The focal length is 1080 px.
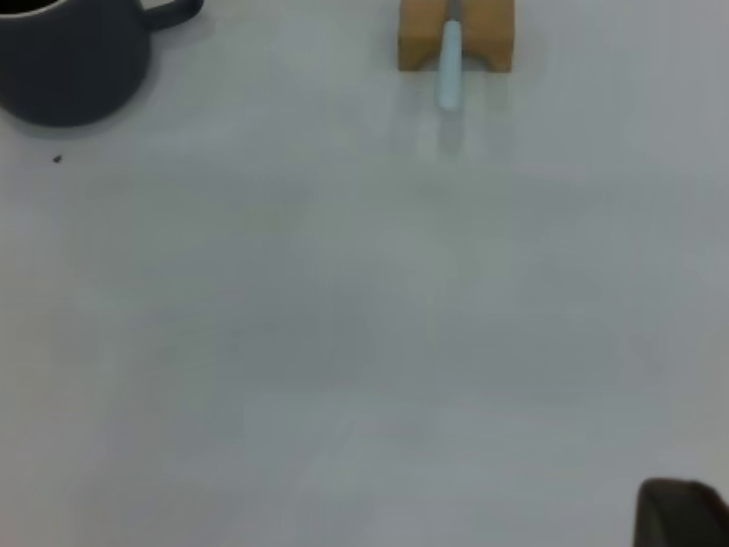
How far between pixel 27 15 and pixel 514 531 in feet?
1.048

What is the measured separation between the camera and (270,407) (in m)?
0.497

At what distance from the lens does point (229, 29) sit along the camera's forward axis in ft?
1.981

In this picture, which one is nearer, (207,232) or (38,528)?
(38,528)

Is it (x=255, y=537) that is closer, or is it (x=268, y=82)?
(x=255, y=537)

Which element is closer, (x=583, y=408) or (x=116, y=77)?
(x=583, y=408)

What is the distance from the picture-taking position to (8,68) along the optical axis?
1.752ft

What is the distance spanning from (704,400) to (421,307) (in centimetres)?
13.4

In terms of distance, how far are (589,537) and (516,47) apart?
26.7cm

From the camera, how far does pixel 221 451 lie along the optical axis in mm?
488

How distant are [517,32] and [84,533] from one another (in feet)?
1.123

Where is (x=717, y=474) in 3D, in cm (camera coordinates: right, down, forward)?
(15.2, 8.7, 47.6)

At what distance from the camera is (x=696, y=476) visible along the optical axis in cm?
47.6

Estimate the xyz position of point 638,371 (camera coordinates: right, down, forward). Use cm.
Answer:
(12.5, 4.5, 49.9)

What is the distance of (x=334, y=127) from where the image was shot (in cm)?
56.9

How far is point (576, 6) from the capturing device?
60.3 cm

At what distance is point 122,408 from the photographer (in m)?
0.499

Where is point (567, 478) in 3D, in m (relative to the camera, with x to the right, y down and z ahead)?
(0.089, 0.090, 0.477)

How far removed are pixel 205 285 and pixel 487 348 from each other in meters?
0.139

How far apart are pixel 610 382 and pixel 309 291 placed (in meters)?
0.147

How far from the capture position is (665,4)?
1.970 ft
